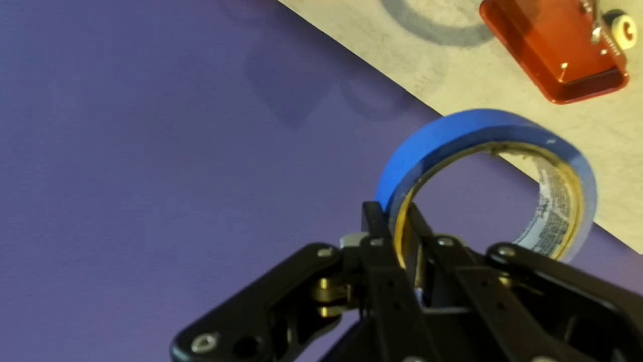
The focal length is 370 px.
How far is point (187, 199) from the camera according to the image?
34.7cm

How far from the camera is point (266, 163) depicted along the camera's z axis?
1.224 feet

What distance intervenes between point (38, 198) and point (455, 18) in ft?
1.247

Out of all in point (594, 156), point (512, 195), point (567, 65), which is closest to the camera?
point (567, 65)

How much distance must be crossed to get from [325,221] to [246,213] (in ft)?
0.263

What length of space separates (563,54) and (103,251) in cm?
38.9

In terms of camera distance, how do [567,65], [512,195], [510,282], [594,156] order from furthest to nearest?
[512,195] → [594,156] → [567,65] → [510,282]

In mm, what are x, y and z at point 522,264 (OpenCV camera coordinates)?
(61, 25, 113)

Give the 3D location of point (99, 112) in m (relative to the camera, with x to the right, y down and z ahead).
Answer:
(-0.207, -0.065, 0.341)

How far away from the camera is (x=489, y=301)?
0.297ft

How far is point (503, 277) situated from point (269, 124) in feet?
0.995

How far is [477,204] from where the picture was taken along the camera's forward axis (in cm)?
42.1

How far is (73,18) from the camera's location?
350 mm

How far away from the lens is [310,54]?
1.331 ft

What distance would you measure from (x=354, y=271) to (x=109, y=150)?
12.00 inches

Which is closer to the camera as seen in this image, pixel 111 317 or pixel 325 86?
pixel 111 317

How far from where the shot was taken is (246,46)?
39.0 cm

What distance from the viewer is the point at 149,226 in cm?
33.4

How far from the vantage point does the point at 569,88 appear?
26.1cm

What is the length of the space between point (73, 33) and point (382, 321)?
40.2cm

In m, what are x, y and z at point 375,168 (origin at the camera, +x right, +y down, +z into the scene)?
(0.057, -0.016, 0.401)

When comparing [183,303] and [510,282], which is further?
[183,303]

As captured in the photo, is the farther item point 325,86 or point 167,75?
point 325,86
